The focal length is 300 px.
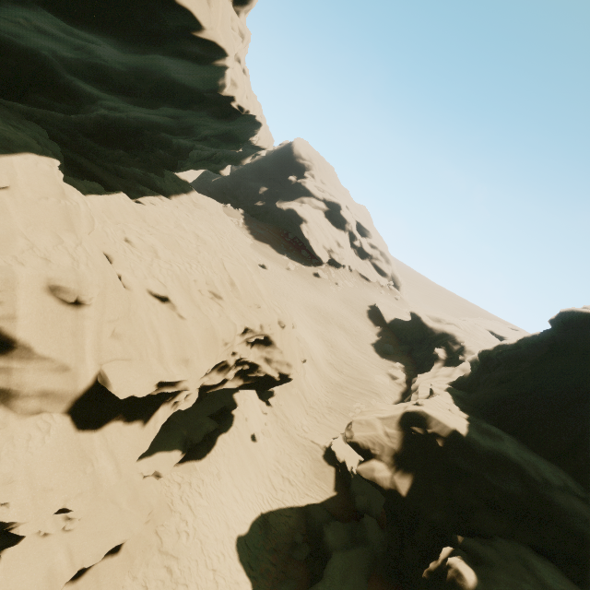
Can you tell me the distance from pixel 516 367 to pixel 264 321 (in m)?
14.3

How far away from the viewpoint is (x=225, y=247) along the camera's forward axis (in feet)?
50.0

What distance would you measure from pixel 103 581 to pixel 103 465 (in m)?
4.58

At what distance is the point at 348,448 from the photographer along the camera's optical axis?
61.9 feet

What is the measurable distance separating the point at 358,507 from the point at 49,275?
16564 millimetres

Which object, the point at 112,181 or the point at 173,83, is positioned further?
the point at 112,181

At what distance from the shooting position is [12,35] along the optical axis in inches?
352

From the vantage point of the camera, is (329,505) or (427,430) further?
(329,505)

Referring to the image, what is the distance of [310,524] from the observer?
14062 mm

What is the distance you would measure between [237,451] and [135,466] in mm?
5345

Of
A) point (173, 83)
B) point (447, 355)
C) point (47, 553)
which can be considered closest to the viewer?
point (47, 553)

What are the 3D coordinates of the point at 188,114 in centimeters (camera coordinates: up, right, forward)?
(849, -502, 1390)

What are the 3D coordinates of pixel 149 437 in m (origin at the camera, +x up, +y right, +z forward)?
(-3.94, -4.01, 8.16)

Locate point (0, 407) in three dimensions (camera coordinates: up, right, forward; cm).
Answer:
(-230, -604, 605)

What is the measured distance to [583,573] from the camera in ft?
30.4

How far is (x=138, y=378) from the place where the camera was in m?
7.57

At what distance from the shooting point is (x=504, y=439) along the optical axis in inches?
507

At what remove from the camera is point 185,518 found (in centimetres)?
1096

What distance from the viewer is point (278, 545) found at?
12758mm

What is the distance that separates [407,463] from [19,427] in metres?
13.1

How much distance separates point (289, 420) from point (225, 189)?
56.7m

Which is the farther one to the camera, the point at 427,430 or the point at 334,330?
the point at 334,330

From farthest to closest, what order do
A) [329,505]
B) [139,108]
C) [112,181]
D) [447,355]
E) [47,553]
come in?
[447,355] → [112,181] → [329,505] → [139,108] → [47,553]
